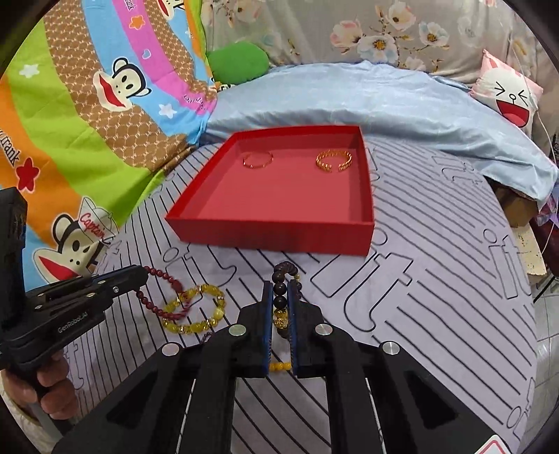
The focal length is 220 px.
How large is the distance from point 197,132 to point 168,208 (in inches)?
11.98

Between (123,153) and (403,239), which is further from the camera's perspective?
(123,153)

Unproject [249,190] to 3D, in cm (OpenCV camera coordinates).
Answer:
(-4.7, -6.9, 32.8)

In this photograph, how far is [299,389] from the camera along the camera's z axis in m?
0.146

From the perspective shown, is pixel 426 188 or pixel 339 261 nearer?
pixel 339 261

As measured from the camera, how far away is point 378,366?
62 millimetres

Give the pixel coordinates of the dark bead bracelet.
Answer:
[280, 297]

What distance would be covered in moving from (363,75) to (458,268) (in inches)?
36.89

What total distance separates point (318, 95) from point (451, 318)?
0.612 m

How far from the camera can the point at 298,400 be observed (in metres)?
0.140

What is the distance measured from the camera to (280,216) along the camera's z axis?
27.6 cm

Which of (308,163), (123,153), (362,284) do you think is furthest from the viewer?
(123,153)

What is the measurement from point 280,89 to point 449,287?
0.751 m

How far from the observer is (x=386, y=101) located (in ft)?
1.470

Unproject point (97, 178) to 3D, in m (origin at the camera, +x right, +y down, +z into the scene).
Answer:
(-0.412, -0.127, 0.346)

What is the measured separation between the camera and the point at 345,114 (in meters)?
0.426

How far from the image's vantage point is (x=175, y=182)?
402 millimetres

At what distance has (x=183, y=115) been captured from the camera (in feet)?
1.750
